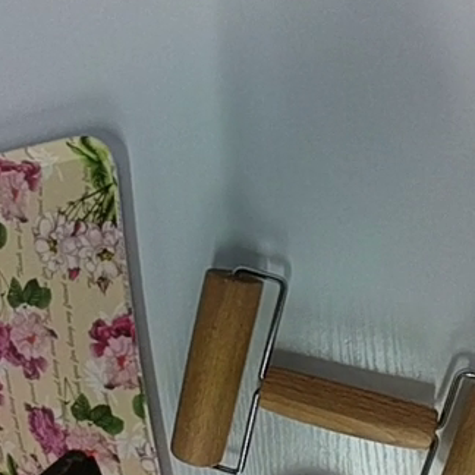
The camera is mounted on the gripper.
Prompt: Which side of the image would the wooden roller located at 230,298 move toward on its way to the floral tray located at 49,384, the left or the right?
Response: Left

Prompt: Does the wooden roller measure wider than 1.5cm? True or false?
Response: True

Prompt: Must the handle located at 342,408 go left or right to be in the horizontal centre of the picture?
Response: Left

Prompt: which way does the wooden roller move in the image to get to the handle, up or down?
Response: Down

